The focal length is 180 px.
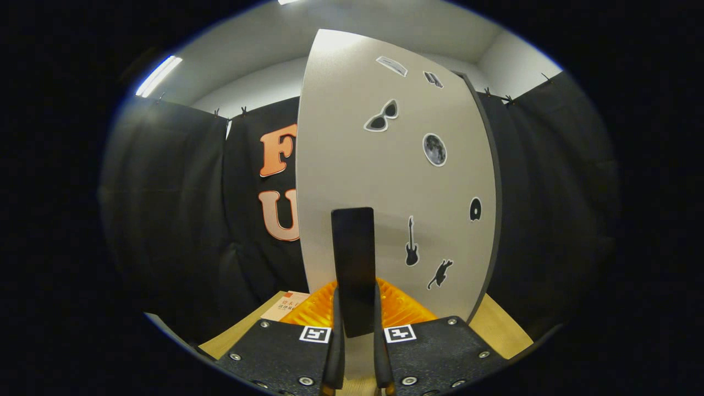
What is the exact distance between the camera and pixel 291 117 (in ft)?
2.623

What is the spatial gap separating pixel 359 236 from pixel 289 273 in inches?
32.18

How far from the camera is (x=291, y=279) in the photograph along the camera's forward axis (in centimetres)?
80.0

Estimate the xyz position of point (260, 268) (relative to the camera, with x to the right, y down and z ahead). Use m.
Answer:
(-0.528, 0.397, 0.828)

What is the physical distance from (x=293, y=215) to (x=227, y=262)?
561mm

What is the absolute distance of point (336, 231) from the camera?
0.144 metres

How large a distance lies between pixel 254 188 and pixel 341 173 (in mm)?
848

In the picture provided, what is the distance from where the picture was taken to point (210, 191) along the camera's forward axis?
787mm

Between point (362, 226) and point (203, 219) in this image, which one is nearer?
point (362, 226)

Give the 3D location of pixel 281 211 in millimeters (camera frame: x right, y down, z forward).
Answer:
(-354, 33, 791)

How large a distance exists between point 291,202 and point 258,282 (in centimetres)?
58.6

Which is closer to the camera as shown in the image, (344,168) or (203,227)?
(344,168)

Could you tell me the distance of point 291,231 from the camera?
0.782 metres

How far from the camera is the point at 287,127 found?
796mm

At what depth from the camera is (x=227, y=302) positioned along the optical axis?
2.296 ft

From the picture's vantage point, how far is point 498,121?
66.3cm

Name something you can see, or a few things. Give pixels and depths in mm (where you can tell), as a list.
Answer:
- pale printed booklet (287, 307)
- shoe cabinet door (352, 137)
- flat black upright handle (353, 248): 148 mm
